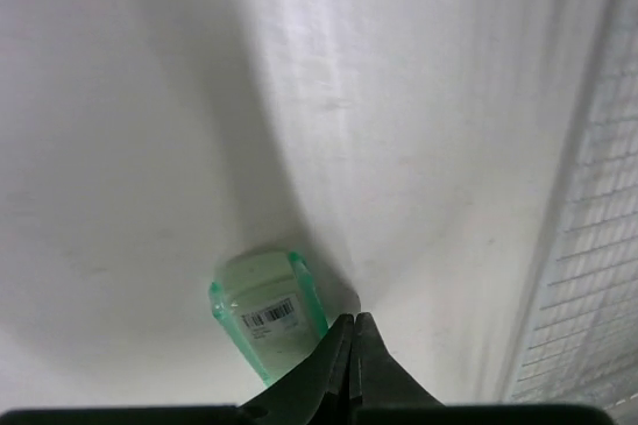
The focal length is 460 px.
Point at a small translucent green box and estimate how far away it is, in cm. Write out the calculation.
Pixel: (268, 313)
Opposite edges: (231, 337), (311, 278)
Apparent size = √((311 - 231)² + (337 - 278)²) = 99 px
True size ≈ 2.6 cm
Distance = focal length · true size / apparent size = 460 · 2.6 / 99 = 12.1 cm
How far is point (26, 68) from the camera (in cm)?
7.8
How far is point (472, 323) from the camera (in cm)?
17.9
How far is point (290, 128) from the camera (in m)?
0.101
